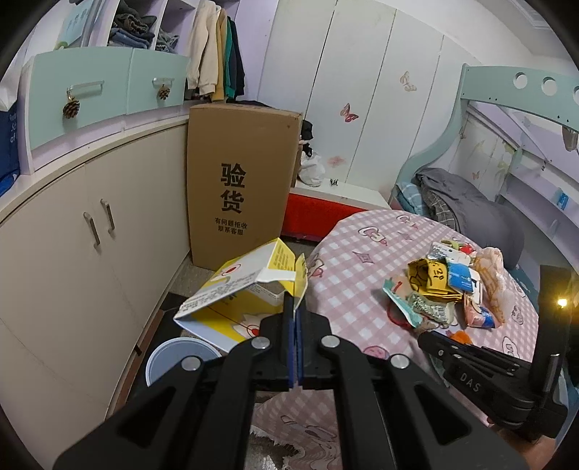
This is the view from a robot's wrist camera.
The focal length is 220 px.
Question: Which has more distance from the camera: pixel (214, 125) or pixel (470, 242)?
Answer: pixel (214, 125)

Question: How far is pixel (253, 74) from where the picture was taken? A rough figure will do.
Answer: around 109 cm

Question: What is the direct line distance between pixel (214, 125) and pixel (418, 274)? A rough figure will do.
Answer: around 80 cm

